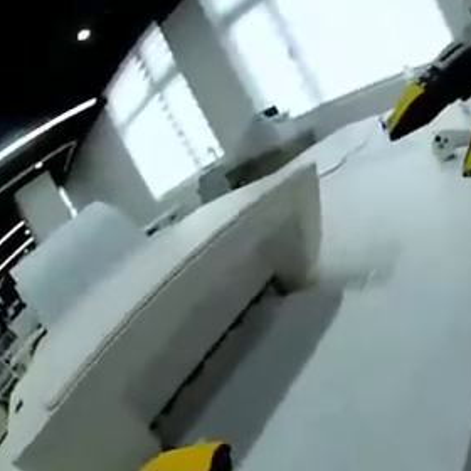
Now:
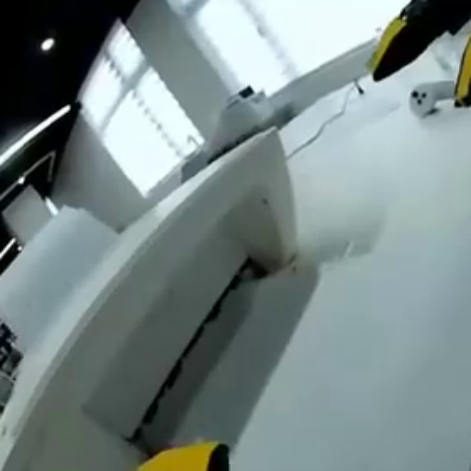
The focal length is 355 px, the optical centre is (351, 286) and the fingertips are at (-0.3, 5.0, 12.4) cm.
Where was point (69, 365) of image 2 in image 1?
[114, 353]
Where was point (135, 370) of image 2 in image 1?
[163, 366]
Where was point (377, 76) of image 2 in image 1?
[394, 135]
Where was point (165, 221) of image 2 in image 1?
[209, 239]
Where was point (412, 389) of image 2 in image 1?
[420, 400]
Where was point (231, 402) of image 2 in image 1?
[252, 403]
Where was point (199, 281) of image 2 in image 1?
[229, 294]
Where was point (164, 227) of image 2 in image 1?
[207, 245]
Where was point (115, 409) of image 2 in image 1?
[150, 398]
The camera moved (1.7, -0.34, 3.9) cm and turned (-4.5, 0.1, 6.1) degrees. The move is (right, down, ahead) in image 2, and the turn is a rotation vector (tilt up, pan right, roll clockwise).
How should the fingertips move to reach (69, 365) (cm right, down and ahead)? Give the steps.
Same point in image 1: (114, 353)
Lens distortion: too large to triangulate
Depth by eye: about 16.0 cm
Right of the camera: about -17.1 cm
Down from the camera: about 4.8 cm
Offset = (right, down, depth) - fingertips = (-17.1, 4.8, 16.0) - (-0.3, 5.0, 12.4) = (-16.8, -0.2, 3.6) cm
Between the fingers? no
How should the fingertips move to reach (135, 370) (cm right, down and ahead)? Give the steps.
Same point in image 1: (163, 366)
Lens distortion: too large to triangulate
Depth by eye: about 26.0 cm
Right of the camera: about -18.8 cm
Down from the camera: about 7.3 cm
Offset = (right, down, depth) - fingertips = (-18.8, 7.3, 26.0) - (-0.3, 5.0, 12.4) = (-18.5, 2.3, 13.6) cm
Between the fingers? no
